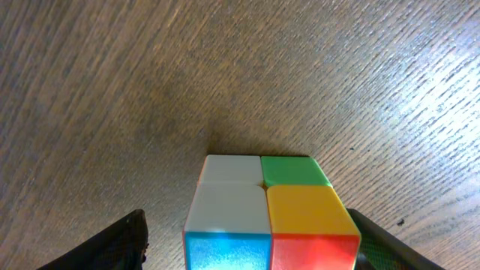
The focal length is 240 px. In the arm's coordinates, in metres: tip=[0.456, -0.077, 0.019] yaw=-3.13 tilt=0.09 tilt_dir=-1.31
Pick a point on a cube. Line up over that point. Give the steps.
Cube: pixel (287, 169)
Spot straight below the gripper: (239, 188)
Gap right in the image ≈ 0.020 m
Gap up in the image ≈ 0.017 m
Image right, in the arm's axes = (cos(yaw), sin(yaw)) = (cos(-3.13), sin(-3.13)) = (-1.000, -0.012)
Image up, in the arm's axes = (-sin(yaw), cos(yaw)) = (0.012, -1.000)
Move = gap right × image right + gap up × image up = 0.020 × (-1.000, -0.012) + 0.017 × (0.012, -1.000) = (-0.020, -0.017) m
Target = tip + move = (0.456, -0.077) + (-0.020, -0.017) = (0.436, -0.094) m
Distance to move = √((-0.020)² + (-0.017)²) = 0.026 m
Lined up before the move (within 0.02 m)? 0.026 ≥ 0.02, so no
